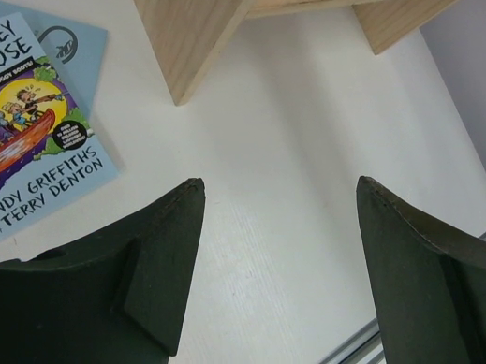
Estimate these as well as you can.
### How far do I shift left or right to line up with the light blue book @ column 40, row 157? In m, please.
Left 0.240 m.

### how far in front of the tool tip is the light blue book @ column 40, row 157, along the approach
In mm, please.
About 137 mm.

